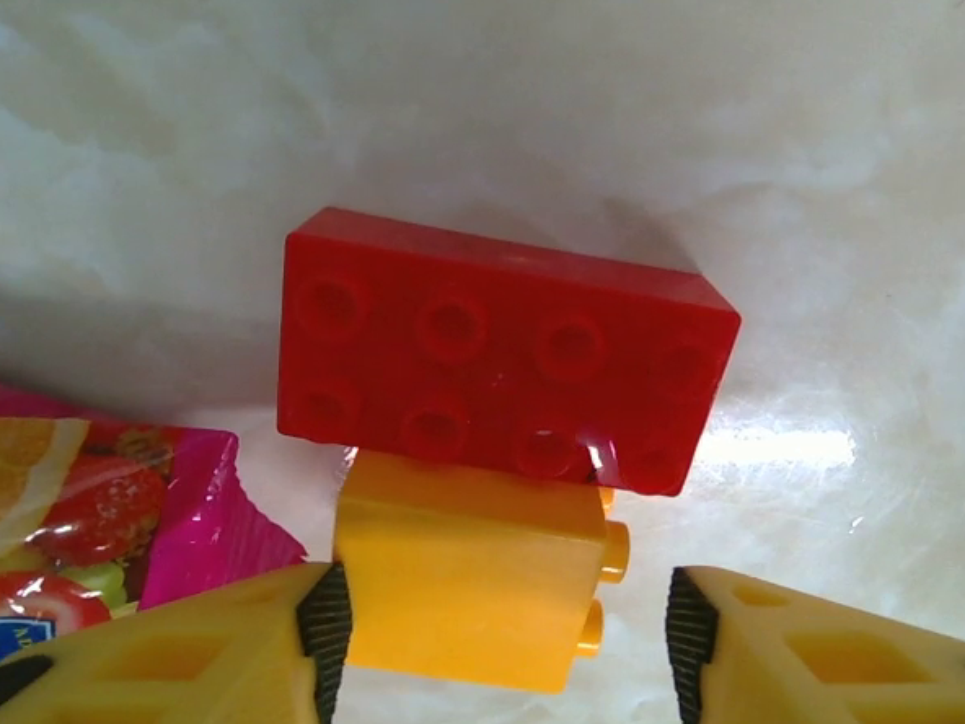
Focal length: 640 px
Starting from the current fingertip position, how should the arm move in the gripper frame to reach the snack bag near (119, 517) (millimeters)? Left 58mm / up 9mm / forward 5mm.
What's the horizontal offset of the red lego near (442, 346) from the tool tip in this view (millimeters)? Left 9mm.
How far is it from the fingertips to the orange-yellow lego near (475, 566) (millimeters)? 7mm.
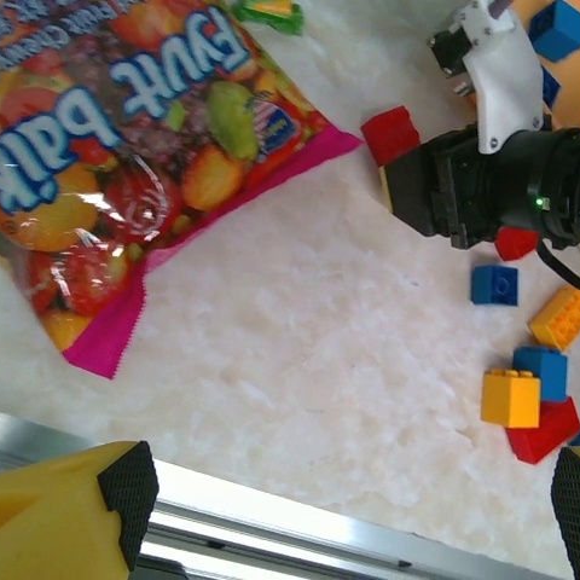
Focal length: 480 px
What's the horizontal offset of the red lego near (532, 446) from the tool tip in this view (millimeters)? Right 144mm.
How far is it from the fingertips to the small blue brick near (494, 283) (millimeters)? 308mm.
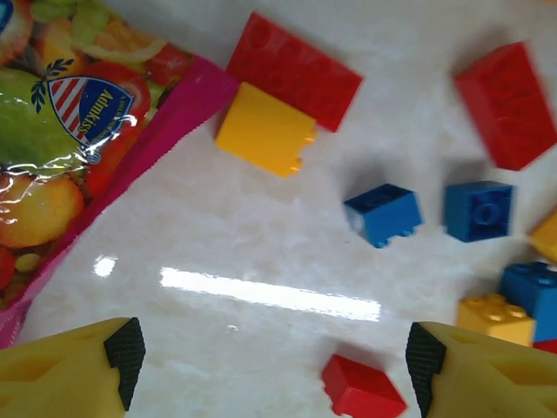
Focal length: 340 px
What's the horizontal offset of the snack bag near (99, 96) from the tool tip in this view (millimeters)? Left 73mm.
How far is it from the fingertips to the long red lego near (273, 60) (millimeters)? 126mm.
